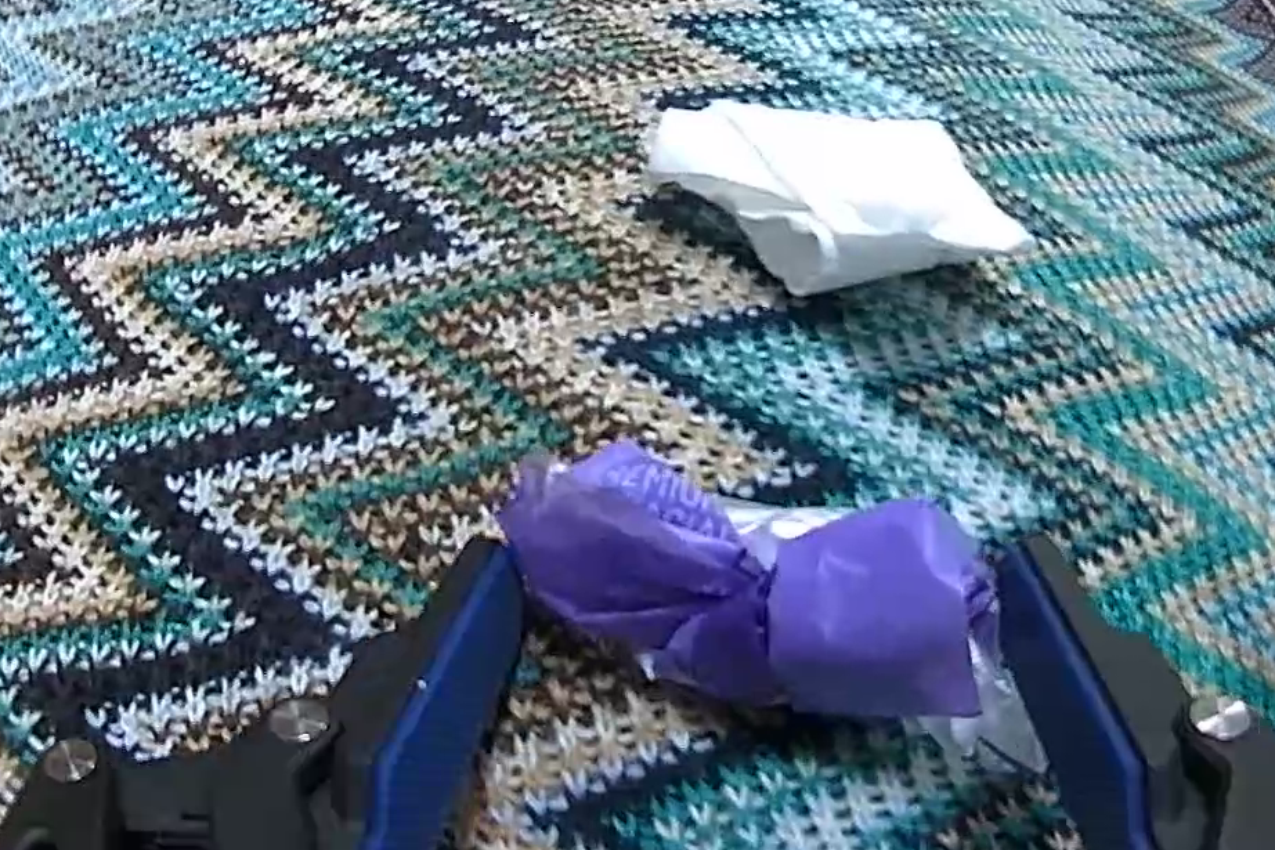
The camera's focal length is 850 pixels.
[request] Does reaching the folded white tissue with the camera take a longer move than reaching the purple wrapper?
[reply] Yes.
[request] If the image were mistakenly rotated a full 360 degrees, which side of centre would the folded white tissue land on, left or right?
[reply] Right.
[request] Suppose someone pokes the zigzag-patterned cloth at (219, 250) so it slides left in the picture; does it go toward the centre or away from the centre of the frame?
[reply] Away from the centre.
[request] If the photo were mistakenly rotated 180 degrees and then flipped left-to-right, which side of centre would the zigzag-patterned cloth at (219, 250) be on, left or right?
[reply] Left.
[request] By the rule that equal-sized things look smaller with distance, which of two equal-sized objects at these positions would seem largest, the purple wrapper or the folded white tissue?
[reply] The purple wrapper.
